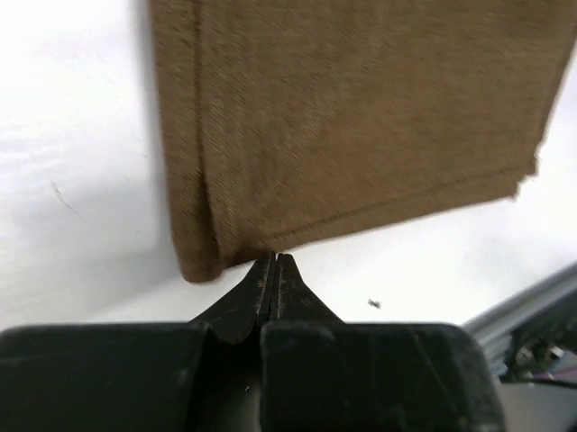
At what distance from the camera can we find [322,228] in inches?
7.02

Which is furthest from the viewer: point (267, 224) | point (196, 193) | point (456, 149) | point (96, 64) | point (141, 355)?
point (456, 149)

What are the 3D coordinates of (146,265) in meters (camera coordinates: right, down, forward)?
(-0.060, 0.018, 0.145)

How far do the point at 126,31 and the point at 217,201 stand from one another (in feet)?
0.21

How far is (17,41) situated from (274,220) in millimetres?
107

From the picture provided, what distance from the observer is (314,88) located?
0.15 meters

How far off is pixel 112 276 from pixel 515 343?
1.271 ft

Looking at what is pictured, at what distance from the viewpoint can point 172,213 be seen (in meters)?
0.14

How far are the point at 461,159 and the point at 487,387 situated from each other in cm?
20.4

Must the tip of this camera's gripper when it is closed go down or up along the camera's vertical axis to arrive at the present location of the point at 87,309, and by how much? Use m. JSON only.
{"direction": "down", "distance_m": 0.019}

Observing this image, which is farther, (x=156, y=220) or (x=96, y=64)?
(x=156, y=220)

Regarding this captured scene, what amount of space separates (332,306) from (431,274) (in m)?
0.08

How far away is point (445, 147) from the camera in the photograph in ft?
0.65

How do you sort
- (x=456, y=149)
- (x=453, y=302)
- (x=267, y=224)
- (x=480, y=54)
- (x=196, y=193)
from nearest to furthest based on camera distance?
(x=196, y=193), (x=267, y=224), (x=480, y=54), (x=456, y=149), (x=453, y=302)

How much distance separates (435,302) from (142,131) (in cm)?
23.1

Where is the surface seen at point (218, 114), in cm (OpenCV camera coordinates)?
(-2.7, -4.0, 13.2)

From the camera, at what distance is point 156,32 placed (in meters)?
0.11

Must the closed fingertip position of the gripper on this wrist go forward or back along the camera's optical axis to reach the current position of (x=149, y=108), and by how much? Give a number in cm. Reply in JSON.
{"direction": "back", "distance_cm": 2.7}

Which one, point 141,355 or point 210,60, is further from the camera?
point 210,60

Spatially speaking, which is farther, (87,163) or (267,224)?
(267,224)

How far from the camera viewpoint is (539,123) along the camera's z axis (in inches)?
9.17

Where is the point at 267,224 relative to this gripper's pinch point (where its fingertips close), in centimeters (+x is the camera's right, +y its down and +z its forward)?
(-0.5, -1.5, 1.2)

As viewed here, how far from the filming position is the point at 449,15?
0.533 feet

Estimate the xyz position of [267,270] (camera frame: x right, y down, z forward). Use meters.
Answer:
(-0.008, 0.017, 0.119)

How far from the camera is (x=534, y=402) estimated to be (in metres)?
0.46

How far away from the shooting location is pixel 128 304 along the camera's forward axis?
0.15m

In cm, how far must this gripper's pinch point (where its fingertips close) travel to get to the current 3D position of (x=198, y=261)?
3.4
